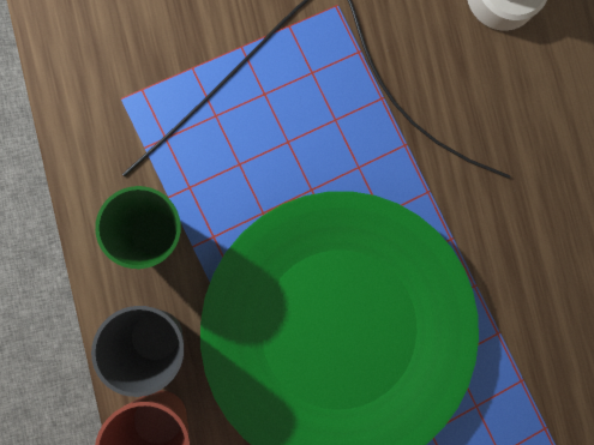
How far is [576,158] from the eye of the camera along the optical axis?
630mm

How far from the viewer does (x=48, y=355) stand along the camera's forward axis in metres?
1.403

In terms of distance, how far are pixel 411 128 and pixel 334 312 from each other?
20.0 cm

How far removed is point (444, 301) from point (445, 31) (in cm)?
27.7

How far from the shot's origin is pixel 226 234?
23.26 inches

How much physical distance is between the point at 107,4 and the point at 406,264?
38.6 centimetres

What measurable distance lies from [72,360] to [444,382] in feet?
3.480

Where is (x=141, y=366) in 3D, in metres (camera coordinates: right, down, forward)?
(-0.137, 0.127, 0.546)

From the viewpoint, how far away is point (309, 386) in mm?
584

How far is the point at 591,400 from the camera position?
0.613 metres

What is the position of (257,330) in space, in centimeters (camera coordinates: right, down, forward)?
(-3.7, 10.2, 58.2)

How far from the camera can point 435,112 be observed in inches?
24.39

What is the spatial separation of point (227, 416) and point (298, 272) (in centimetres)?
14.6

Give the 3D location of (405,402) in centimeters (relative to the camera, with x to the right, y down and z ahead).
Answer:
(10.4, 17.3, 58.5)

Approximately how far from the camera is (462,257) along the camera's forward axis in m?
0.610

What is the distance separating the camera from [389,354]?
593 millimetres

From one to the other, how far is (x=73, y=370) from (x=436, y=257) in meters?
1.079

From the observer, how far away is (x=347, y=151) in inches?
23.91
